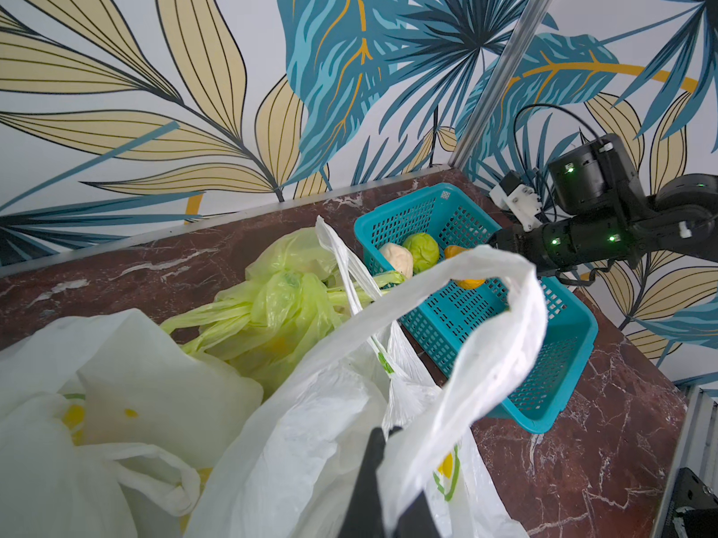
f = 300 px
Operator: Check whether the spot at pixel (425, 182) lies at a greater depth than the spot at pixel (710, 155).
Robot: Yes.
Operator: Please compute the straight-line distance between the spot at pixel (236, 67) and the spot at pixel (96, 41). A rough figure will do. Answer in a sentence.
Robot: The distance of the spot at pixel (236, 67) from the spot at pixel (96, 41) is about 13 centimetres.
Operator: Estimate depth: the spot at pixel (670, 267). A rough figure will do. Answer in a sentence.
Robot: The spot at pixel (670, 267) is at a depth of 55 centimetres.
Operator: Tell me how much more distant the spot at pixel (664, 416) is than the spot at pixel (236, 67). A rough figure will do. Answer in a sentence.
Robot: Taking the spot at pixel (236, 67) as the reference, the spot at pixel (664, 416) is farther away by 10 centimetres.
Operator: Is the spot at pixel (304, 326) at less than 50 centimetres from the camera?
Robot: Yes.
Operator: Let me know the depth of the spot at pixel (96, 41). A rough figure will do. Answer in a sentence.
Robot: The camera's distance to the spot at pixel (96, 41) comes out to 32 centimetres.
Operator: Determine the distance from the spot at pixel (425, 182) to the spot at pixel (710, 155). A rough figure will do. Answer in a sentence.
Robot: The direct distance between the spot at pixel (425, 182) and the spot at pixel (710, 155) works out to 52 centimetres.
